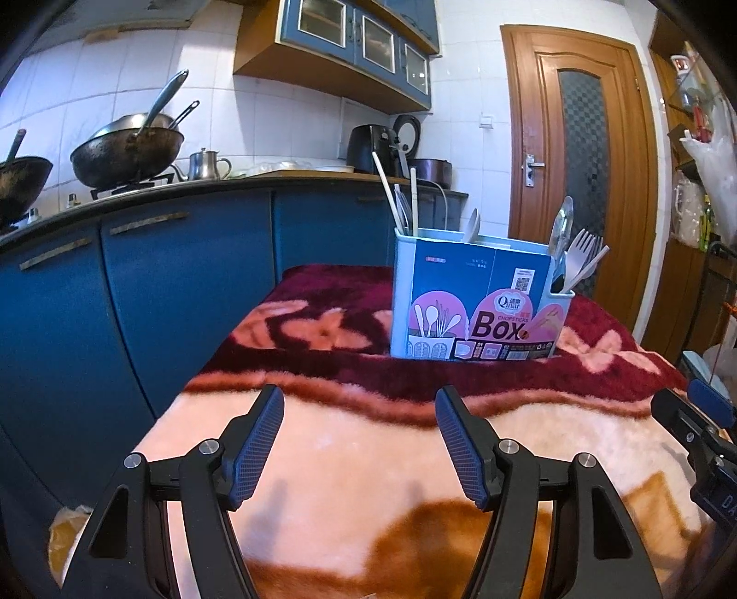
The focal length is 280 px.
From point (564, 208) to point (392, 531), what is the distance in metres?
0.343

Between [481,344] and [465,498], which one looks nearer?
[465,498]

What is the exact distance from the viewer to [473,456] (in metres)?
0.073

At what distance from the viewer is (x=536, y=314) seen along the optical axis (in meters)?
0.229

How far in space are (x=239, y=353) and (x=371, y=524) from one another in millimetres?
209

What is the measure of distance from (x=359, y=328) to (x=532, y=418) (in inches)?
8.19

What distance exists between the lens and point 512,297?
222 millimetres

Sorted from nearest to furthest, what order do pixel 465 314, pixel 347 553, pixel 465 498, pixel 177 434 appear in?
pixel 347 553 → pixel 465 498 → pixel 177 434 → pixel 465 314

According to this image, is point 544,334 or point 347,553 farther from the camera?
point 544,334

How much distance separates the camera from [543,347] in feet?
0.837

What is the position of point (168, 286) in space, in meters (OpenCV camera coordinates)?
(-0.362, -0.055, 0.443)

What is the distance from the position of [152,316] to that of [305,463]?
1.512ft

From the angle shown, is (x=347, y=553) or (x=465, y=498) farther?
(x=465, y=498)

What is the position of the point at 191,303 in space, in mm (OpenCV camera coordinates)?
(-338, -23, 492)

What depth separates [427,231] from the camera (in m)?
0.272

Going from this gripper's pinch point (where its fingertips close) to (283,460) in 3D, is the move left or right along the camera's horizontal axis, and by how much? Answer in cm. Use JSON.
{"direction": "left", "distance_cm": 4.8}

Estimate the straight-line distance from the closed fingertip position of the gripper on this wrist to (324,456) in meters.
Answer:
0.064

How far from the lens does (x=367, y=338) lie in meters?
0.313

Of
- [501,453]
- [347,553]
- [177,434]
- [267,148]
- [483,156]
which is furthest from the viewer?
[483,156]

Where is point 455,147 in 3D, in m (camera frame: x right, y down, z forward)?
(0.539, -0.969, 1.369)

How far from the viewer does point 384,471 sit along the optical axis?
0.149 meters

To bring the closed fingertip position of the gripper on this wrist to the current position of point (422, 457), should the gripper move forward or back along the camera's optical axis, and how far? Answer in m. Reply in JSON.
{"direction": "forward", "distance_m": 0.027}

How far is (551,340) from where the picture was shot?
25.2 centimetres

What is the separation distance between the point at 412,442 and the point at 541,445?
0.301ft

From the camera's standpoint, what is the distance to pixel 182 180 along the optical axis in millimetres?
740

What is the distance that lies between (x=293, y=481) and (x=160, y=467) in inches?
3.68

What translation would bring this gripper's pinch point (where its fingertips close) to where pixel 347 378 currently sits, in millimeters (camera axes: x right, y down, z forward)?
(-12, 17, 98)
